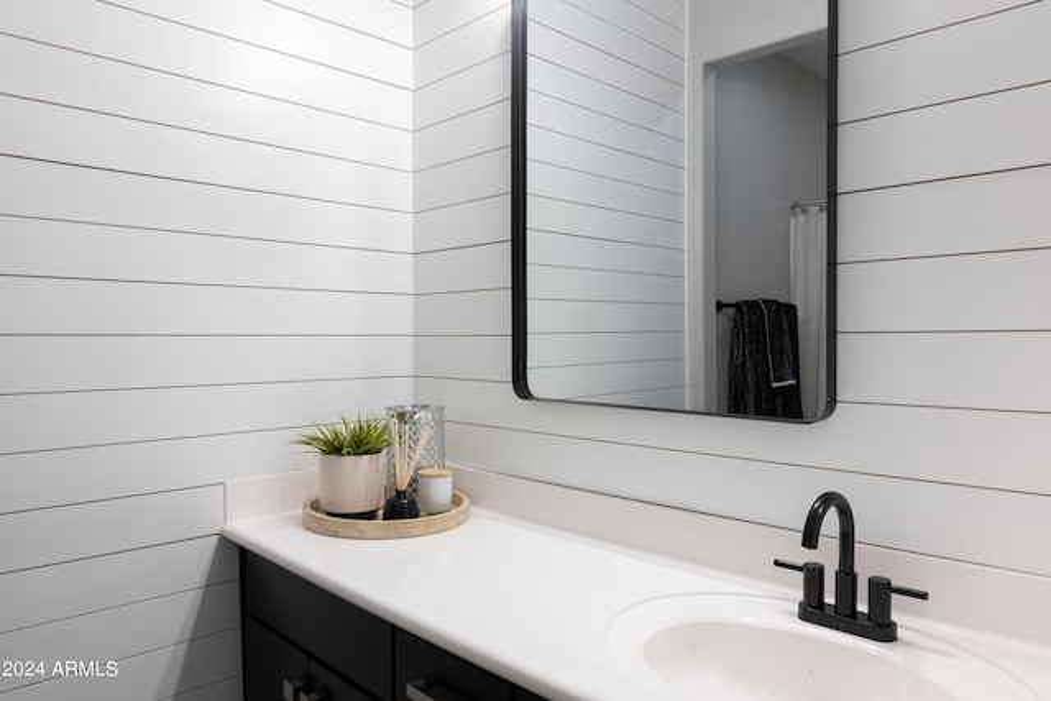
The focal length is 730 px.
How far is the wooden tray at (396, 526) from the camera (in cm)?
146.2
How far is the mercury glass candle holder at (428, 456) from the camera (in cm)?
161.8
